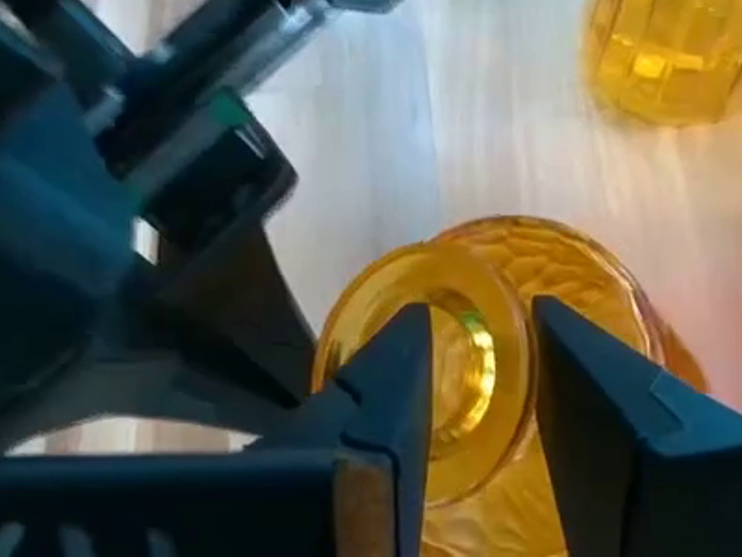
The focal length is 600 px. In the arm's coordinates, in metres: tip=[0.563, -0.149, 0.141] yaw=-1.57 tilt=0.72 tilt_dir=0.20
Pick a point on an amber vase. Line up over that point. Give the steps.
Amber vase: at (457, 351)
Where the gripper would land: (483, 325)
Gap right in the image ~ -0.004 m
Gap up in the image ~ -0.005 m
Image right, in the arm's axes = (cos(yaw), sin(yaw)) = (cos(-1.57), sin(-1.57)) = (0.001, -1.000)
Image up, in the arm's axes = (-sin(yaw), cos(yaw)) = (1.000, 0.001)
Move = gap right * image right + gap up * image up = -0.004 * (0.001, -1.000) + (-0.005) * (1.000, 0.001) = (-0.005, 0.004) m
New position = tip + move = (0.563, -0.149) + (-0.005, 0.004) = (0.558, -0.145) m
Distance to move = sqrt((-0.005)**2 + 0.004**2) = 0.006 m
Already lined up (within 0.02 m)? 0.006 < 0.02, so yes
